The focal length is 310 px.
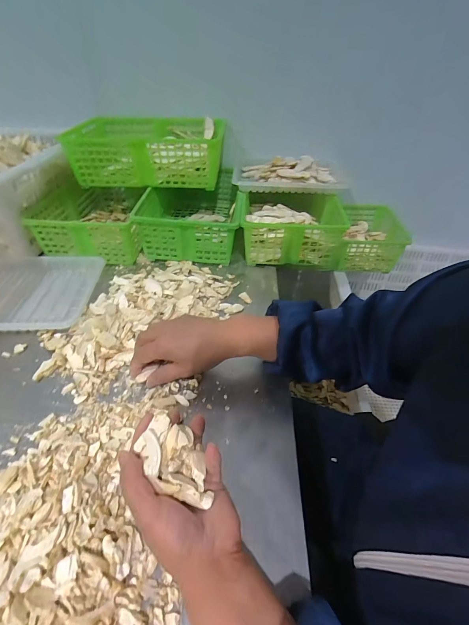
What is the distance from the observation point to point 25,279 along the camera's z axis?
628mm

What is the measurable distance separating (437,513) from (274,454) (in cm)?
20.0

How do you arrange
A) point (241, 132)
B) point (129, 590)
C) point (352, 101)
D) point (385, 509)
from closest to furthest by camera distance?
1. point (385, 509)
2. point (129, 590)
3. point (352, 101)
4. point (241, 132)

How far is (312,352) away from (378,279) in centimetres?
77.0

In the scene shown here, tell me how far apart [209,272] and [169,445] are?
410mm

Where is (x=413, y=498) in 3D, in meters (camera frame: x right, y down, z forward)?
(0.128, 0.133, 0.218)

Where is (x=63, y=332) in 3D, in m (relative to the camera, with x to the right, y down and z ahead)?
(-0.285, 0.033, 0.510)

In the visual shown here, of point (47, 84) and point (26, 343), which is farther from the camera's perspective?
point (47, 84)

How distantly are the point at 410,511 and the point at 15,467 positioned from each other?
39.1cm

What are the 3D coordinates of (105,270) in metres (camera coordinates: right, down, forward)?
(-0.277, -0.091, 0.659)

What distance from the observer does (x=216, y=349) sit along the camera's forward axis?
39.6 centimetres

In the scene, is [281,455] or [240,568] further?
[281,455]

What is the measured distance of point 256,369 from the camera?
1.585 feet

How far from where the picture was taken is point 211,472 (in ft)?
1.000

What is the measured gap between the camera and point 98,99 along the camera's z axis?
0.801 m

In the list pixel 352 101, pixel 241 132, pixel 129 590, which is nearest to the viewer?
pixel 129 590

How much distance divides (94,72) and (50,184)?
297 millimetres

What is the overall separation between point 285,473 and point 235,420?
0.289ft

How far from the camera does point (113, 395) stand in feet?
1.398

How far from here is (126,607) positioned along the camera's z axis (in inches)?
10.25

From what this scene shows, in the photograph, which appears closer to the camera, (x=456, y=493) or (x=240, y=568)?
(x=456, y=493)

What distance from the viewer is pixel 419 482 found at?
0.223 metres

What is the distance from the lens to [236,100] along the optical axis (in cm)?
62.0
